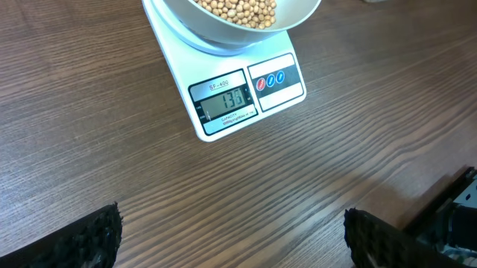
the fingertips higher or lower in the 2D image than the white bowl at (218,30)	lower
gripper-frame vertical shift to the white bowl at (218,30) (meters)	0.062 up
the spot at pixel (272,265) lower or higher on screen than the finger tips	lower
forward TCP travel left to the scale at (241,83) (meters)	0.195
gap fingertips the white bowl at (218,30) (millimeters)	154
